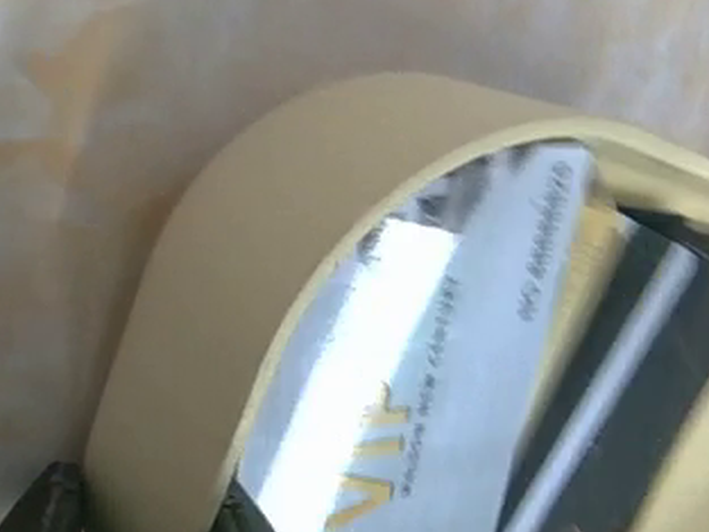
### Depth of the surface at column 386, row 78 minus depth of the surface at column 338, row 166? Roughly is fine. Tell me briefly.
Looks like 0.03 m.

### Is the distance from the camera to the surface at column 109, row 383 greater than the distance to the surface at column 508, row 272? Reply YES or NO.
NO

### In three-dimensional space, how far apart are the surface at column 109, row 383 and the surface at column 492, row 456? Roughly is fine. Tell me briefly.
Best guess: 0.08 m.

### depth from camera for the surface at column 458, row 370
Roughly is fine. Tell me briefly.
That's 0.17 m.

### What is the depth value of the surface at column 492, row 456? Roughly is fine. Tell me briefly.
It's about 0.19 m away.

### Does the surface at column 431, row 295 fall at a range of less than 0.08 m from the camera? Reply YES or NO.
NO

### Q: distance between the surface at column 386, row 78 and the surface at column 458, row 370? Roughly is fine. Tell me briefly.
They're about 0.05 m apart.

